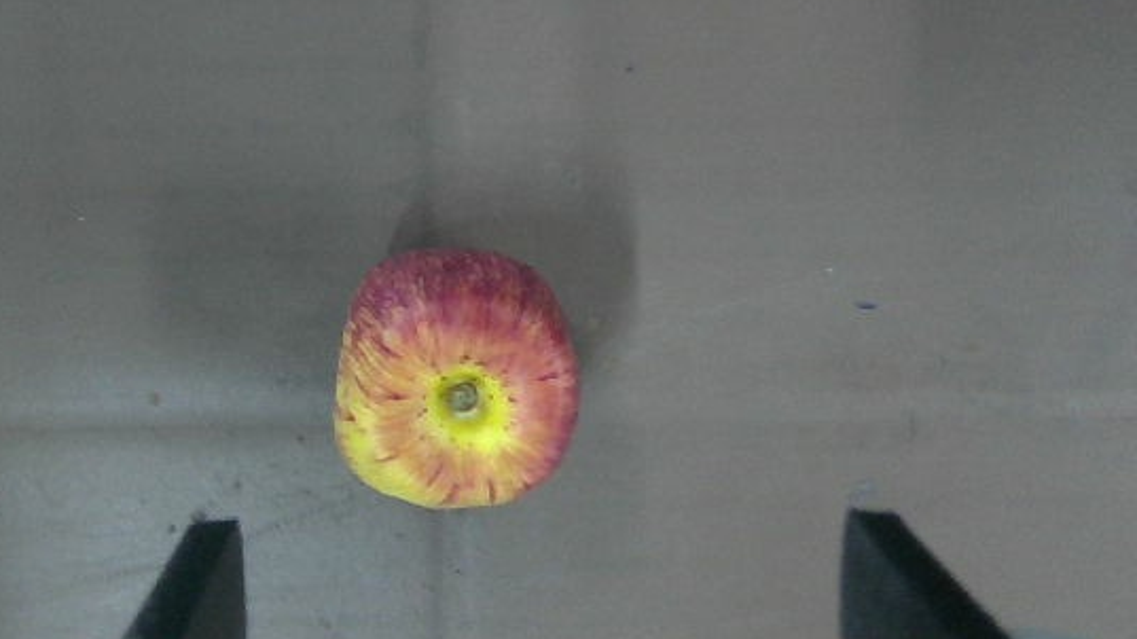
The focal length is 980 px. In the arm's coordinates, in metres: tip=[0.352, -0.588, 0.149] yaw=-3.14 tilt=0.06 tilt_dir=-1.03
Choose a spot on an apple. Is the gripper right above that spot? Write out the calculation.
Apple: pixel (456, 379)
Where the gripper would land: (525, 408)
Offset right in the image ≈ -0.017 m
Offset up in the image ≈ 0.007 m
Image right, in the arm's axes = (cos(yaw), sin(yaw)) = (cos(-3.14), sin(-3.14)) = (-1.000, -0.002)
Image up, in the arm's axes = (-sin(yaw), cos(yaw)) = (0.002, -1.000)
Move = offset right * image right + offset up * image up = -0.017 * (-1.000, -0.002) + 0.007 * (0.002, -1.000) = (0.017, -0.007) m
New position = tip + move = (0.352, -0.588) + (0.017, -0.007) = (0.369, -0.595) m
Length of the move = sqrt(0.017^2 + (-0.007)^2) = 0.018 m
Lined up (within 0.02 m)? 0.018 < 0.02, so yes
